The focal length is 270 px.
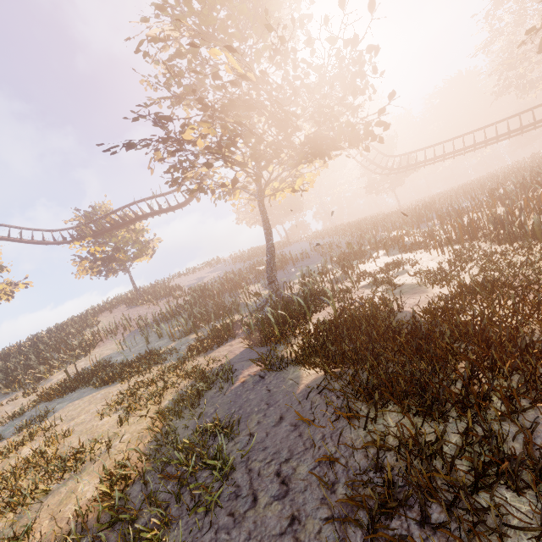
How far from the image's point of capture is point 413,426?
11.6 feet

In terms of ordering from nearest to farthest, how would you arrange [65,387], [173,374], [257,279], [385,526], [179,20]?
[385,526]
[179,20]
[173,374]
[65,387]
[257,279]

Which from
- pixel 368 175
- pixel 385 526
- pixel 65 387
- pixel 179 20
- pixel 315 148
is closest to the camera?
pixel 385 526

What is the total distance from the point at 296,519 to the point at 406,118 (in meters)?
97.5

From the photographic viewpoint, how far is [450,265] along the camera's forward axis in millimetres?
10398

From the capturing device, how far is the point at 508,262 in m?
8.23

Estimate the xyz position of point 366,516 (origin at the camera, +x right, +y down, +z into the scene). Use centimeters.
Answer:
(100, 258, 285)

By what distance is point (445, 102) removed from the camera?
236 feet

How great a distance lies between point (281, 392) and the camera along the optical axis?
5.97m

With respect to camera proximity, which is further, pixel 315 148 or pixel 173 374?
pixel 315 148

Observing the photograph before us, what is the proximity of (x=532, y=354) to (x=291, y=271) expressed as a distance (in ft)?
57.1

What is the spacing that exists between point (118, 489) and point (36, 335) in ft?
110

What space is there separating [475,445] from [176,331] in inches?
612

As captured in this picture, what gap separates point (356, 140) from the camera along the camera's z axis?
12297mm

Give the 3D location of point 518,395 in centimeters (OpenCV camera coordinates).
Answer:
(314, 157, 344)

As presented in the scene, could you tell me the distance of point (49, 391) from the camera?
12844 mm

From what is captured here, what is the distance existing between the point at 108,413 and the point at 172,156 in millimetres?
10190

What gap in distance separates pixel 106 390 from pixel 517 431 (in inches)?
501

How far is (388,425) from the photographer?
3.94 meters

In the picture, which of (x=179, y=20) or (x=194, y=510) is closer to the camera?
(x=194, y=510)

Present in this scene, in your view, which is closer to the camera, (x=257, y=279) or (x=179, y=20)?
(x=179, y=20)

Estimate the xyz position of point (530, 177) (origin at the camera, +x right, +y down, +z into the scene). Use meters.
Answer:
(17.94, -6.47, 18.73)

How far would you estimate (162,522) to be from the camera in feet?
12.3
